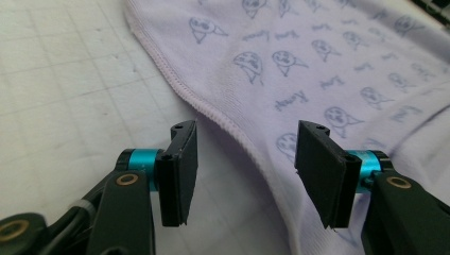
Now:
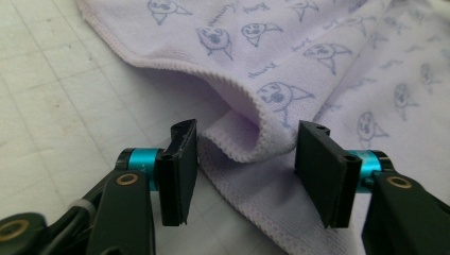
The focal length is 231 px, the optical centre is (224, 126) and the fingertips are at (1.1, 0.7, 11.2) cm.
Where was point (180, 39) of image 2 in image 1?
[217, 60]
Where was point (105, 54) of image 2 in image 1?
[148, 67]
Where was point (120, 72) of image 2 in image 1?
[161, 86]
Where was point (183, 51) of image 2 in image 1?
[218, 71]
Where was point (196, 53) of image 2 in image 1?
[231, 74]
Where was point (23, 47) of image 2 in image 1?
[76, 54]
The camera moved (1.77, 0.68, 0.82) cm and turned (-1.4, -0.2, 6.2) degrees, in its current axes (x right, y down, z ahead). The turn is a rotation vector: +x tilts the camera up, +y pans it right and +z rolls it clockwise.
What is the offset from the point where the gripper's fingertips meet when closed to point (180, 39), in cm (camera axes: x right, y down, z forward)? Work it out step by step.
Same point in image 1: (217, 60)
Lens distortion: small
Without the rotation = (217, 60) rotated by (1.4, 0.2, -6.2) degrees = (210, 55)
Parallax in x = 210 − 180 = 30 px
Pixels from centre = 210 − 224 = -14 px
Depth = (focal length × move right − pixels from centre × move ahead) / parallax = (231 × 1.77 − (-14) × 0.82) / 30 = (408.87 − (-11.48)) / 30 = 420.35 / 30 = 14.0 cm
Right of the camera = (x − centre x) × depth / focal length = (180 − 224) × 14.0 / 231 = -2.7 cm
Down from the camera = (y − centre y) × depth / focal length = (39 − 126) × 14.0 / 231 = -5.3 cm
From the fingertips = (right, down, depth) − fingertips = (-2.7, -5.3, 14.0) − (1.1, 0.7, 11.2) = (-3.8, -6.0, 2.8) cm
If I closed now, would that point be between the fingertips? no
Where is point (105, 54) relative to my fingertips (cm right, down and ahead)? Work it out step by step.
Same point in image 1: (148, 67)
Lens distortion: small
Without the rotation = (148, 67) rotated by (1.4, 0.2, -6.2) degrees = (142, 70)
Parallax in x = 142 − 105 = 37 px
Pixels from centre = 142 − 224 = -82 px
Depth = (focal length × move right − pixels from centre × move ahead) / parallax = (231 × 1.77 − (-82) × 0.82) / 37 = (408.87 − (-67.24)) / 37 = 476.11 / 37 = 12.9 cm
Right of the camera = (x − centre x) × depth / focal length = (105 − 224) × 12.9 / 231 = -6.6 cm
Down from the camera = (y − centre y) × depth / focal length = (54 − 126) × 12.9 / 231 = -4.0 cm
From the fingertips = (right, down, depth) − fingertips = (-6.6, -4.0, 12.9) − (1.1, 0.7, 11.2) = (-7.7, -4.7, 1.7) cm
If I closed now, would that point be between the fingertips? no
